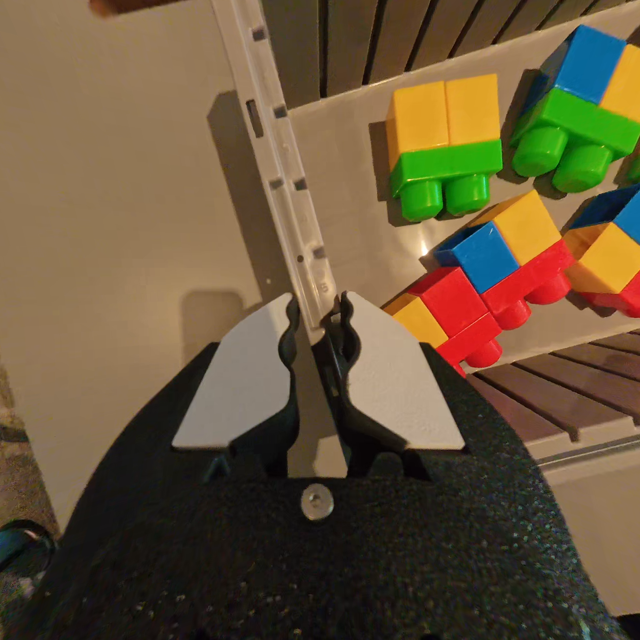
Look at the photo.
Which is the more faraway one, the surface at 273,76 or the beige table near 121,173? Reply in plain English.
The beige table near 121,173 is further.
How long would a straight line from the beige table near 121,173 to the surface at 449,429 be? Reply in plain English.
About 10.8 inches apart.
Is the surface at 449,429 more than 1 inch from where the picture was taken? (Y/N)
Y
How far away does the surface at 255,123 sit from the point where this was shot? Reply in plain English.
About 4.8 inches from the camera.
